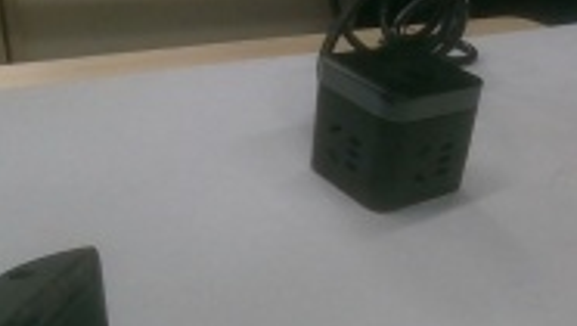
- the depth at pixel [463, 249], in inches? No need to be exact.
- Depth: 11 inches.
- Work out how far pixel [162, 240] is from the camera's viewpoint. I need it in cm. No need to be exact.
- I'd estimate 28 centimetres.
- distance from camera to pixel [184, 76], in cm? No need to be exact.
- Pixel [184, 76] sits about 45 centimetres away.
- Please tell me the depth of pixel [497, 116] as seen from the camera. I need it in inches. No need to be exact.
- Pixel [497, 116] sits about 17 inches away.
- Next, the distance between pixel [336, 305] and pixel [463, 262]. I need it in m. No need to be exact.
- Roughly 0.06 metres.
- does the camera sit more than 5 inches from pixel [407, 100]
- yes
